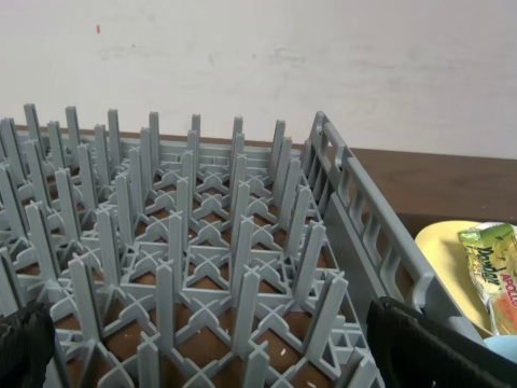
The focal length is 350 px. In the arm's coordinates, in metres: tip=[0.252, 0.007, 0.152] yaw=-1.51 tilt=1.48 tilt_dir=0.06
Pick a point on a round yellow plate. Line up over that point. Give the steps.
Round yellow plate: at (437, 243)
Going straight down, the gripper lands: below the picture
Gap right in the picture ≈ 0.265 m
Gap up in the picture ≈ 0.233 m
Picture right, in the arm's axes = (cos(yaw), sin(yaw)) = (cos(-1.51), sin(-1.51)) = (0.061, -0.998)
Picture up, in the arm's axes = (-sin(yaw), cos(yaw)) = (0.998, 0.061)
Move = gap right · picture right + gap up · picture up = 0.265 · (0.061, -0.998) + 0.233 · (0.998, 0.061) = (0.249, -0.250) m
Goal = tip + move = (0.252, 0.007) + (0.249, -0.250) = (0.501, -0.243) m
Distance to move = √(0.249² + (-0.250)²) = 0.353 m
Already lined up (within 0.02 m)? 0.353 ≥ 0.02, so no
